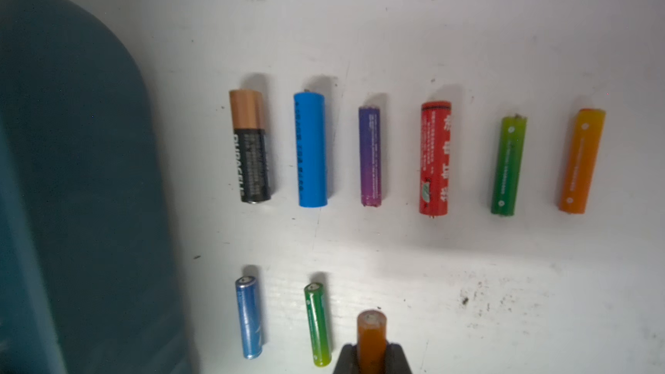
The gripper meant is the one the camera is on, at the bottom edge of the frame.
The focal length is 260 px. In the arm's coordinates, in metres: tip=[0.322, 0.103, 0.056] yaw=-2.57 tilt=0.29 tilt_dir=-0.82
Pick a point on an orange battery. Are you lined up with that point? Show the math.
Orange battery: pixel (370, 353)
Where the gripper would land: (365, 359)
Error right in the image ≈ 0.003 m
Error up in the image ≈ 0.010 m
Image right, in the arm's axes = (cos(yaw), sin(yaw)) = (cos(-2.57), sin(-2.57)) = (-0.841, -0.541)
Image up, in the arm's axes = (-sin(yaw), cos(yaw)) = (0.541, -0.841)
Move = error right × image right + error up × image up = 0.003 × (-0.841, -0.541) + 0.010 × (0.541, -0.841) = (0.003, -0.010) m
Goal = tip + move = (0.322, 0.103) + (0.003, -0.010) = (0.325, 0.093) m
Distance to move = √(0.003² + (-0.010)²) = 0.010 m
Lined up (within 0.02 m)? 0.010 < 0.02, so yes
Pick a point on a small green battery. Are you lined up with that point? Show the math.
Small green battery: pixel (318, 325)
Where the gripper would land: (365, 359)
Error right in the image ≈ -0.027 m
Error up in the image ≈ -0.014 m, ignoring height (the point only appears above the landing spot because of the viewpoint)
Image right, in the arm's axes = (cos(yaw), sin(yaw)) = (cos(-2.57), sin(-2.57)) = (-0.841, -0.541)
Image up, in the arm's axes = (-sin(yaw), cos(yaw)) = (0.541, -0.841)
Move = error right × image right + error up × image up = -0.027 × (-0.841, -0.541) + (-0.014) × (0.541, -0.841) = (0.015, 0.026) m
Goal = tip + move = (0.322, 0.103) + (0.015, 0.026) = (0.337, 0.129) m
Distance to move = √(0.015² + 0.026²) = 0.030 m
Lined up (within 0.02 m)? 0.030 ≥ 0.02, so no
